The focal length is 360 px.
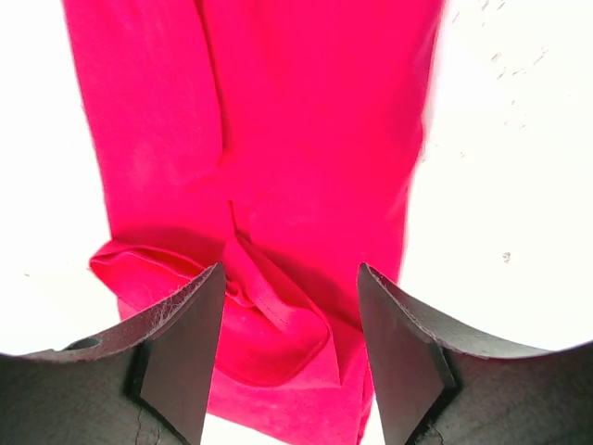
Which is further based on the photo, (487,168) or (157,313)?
(487,168)

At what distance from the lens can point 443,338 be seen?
76mm

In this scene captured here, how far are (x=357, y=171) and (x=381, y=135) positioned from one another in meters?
0.03

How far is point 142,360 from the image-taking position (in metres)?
0.07

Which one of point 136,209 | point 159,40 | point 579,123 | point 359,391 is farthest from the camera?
point 136,209

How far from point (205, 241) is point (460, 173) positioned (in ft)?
0.59

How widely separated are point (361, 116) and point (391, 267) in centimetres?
9.9

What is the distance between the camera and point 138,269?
29.0 centimetres

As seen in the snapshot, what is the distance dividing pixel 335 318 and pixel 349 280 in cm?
2.9

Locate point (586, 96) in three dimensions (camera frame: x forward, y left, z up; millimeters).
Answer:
(176, -143, 62)

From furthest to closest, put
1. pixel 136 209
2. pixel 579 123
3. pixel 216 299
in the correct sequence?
pixel 136 209
pixel 579 123
pixel 216 299

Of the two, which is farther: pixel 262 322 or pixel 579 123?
pixel 262 322

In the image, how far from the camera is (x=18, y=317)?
1.323 feet

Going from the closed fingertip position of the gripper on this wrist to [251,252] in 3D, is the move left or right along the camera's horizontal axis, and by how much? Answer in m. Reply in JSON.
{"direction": "left", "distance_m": 0.028}

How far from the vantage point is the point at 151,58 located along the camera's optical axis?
0.774 feet

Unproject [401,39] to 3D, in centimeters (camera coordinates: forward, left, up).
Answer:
(18.3, -5.5, 9.4)

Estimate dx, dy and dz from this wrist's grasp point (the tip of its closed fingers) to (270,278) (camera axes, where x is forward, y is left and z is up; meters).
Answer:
(0.097, 0.015, -0.017)

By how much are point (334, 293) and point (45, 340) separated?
351mm

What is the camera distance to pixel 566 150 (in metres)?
0.19

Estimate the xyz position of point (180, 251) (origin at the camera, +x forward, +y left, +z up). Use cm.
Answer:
(28.2, 8.9, -2.2)

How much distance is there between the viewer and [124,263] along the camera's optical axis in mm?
290

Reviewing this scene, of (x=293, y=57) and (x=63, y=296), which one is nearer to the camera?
(x=293, y=57)

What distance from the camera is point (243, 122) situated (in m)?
0.23

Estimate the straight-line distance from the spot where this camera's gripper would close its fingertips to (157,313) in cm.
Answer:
6.4

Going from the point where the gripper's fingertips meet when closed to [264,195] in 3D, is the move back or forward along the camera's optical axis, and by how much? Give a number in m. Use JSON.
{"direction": "forward", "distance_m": 0.095}

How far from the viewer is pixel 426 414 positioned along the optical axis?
7.3 cm

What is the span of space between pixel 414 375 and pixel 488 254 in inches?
6.56
